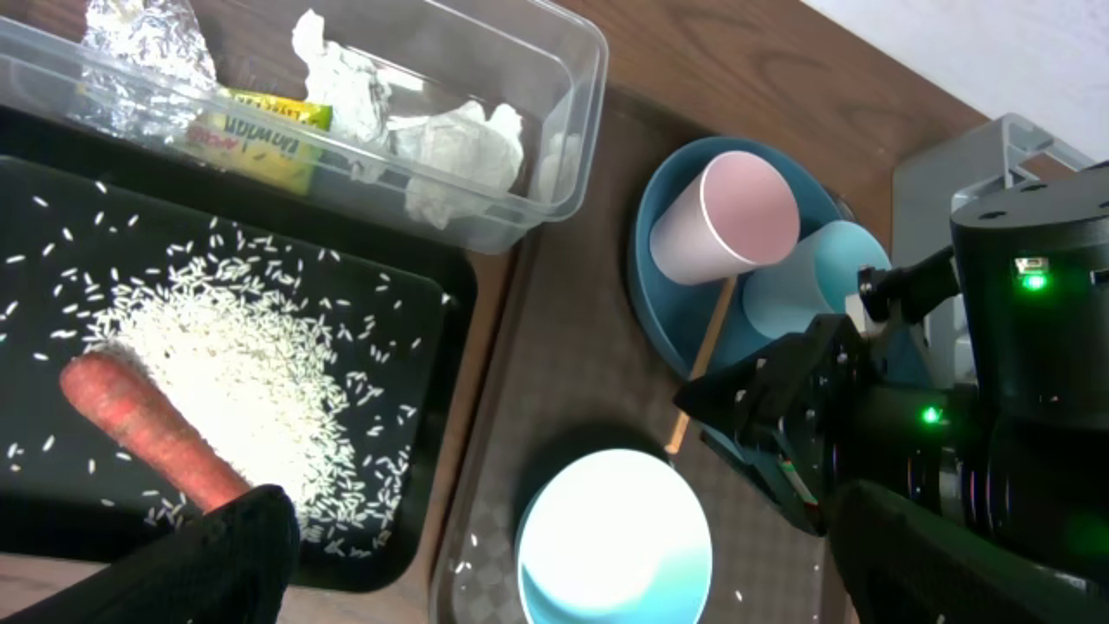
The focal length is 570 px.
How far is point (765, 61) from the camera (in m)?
0.524
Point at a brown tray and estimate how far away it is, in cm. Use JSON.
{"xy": [583, 378], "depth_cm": 37.9}
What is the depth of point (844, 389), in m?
0.237
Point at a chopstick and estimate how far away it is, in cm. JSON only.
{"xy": [718, 319], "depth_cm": 38.4}
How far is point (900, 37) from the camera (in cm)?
58.1
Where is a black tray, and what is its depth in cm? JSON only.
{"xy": [56, 158], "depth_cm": 29.4}
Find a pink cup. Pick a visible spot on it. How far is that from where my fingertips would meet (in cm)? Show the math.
Where the fingertips would meet: at (552, 512), depth ≈ 9.5 cm
Pink cup: at (725, 231), depth ≈ 34.6 cm
Forward = object depth - fingertip depth = 34.6 - 9.5 = 25.1 cm
Right of the fingertips ≈ 10.4 cm
Down from the fingertips ≈ -8.4 cm
Distance = √(forward² + right² + down²) = √(25.1² + 10.4² + (-8.4)²) = 28.4 cm
